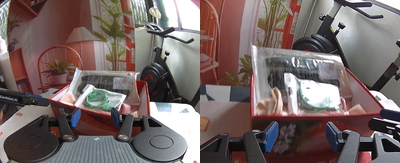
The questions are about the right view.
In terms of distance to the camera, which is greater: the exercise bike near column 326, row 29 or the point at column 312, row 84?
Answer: exercise bike near column 326, row 29
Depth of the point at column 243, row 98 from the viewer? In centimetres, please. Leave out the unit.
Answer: 42.5
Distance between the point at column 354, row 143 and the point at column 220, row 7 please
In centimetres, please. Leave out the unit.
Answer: 67.3
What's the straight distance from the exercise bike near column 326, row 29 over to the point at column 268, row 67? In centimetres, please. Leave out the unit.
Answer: 84.2
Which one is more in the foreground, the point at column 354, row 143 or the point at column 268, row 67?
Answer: point at column 354, row 143
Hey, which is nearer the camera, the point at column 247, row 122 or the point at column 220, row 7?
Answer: point at column 247, row 122
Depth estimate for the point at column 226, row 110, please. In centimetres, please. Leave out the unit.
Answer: 35.9
